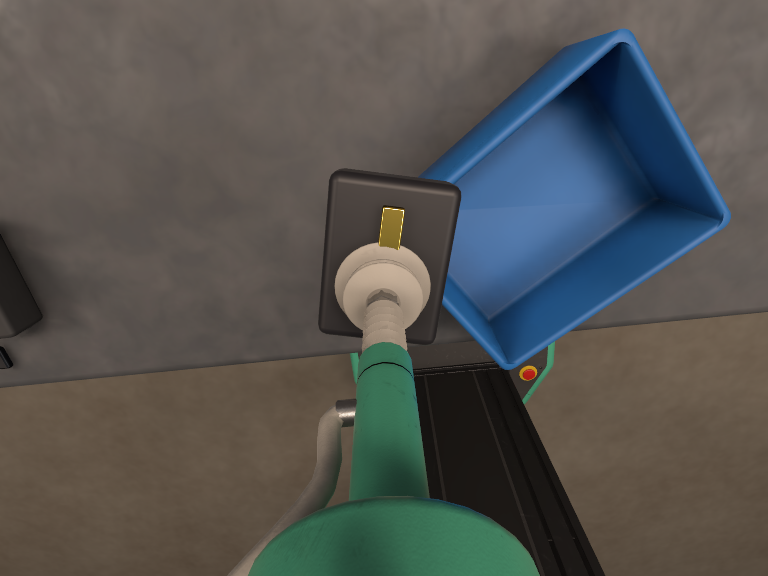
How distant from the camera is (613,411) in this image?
1473 mm

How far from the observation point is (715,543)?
178.1 centimetres

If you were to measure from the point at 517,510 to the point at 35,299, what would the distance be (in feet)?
2.499

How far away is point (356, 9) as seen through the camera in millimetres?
337

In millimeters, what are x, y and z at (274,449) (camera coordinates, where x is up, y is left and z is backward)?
(-610, 414, -1536)

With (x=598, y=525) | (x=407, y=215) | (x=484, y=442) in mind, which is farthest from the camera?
(x=598, y=525)

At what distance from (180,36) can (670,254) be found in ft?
1.471

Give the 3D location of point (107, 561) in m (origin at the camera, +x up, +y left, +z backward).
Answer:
(-1.212, 1.225, -1.800)

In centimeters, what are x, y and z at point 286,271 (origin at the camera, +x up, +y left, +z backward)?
(1.8, 10.4, -43.3)

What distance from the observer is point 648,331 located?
1.336 meters

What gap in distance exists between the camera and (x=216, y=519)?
1.693 m

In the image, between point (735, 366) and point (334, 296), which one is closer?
point (334, 296)

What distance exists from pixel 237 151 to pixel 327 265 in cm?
25.2

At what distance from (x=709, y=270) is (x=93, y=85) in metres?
0.631

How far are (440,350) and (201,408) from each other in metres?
0.929

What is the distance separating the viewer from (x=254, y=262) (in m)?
0.428

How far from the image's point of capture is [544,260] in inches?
16.66

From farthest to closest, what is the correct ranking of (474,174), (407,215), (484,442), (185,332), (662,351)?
1. (662,351)
2. (484,442)
3. (185,332)
4. (474,174)
5. (407,215)

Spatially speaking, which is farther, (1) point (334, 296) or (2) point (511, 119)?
(2) point (511, 119)

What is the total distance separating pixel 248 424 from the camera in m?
1.485

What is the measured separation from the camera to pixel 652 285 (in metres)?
0.442

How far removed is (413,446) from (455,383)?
0.974 m

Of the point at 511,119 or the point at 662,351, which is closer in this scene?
the point at 511,119
